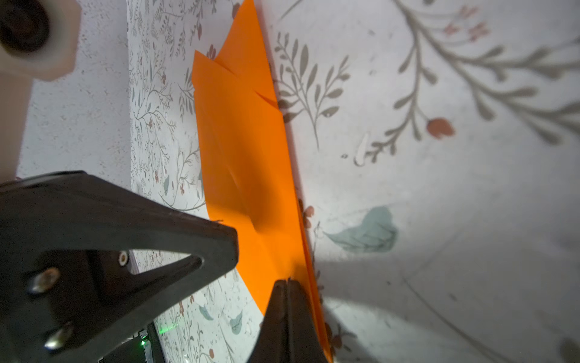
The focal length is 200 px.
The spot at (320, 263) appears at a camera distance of 8.7cm.
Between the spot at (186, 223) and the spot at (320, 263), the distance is 5.9cm.
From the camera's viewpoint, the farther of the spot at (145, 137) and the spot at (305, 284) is the spot at (145, 137).
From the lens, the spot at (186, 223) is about 8.6cm away.
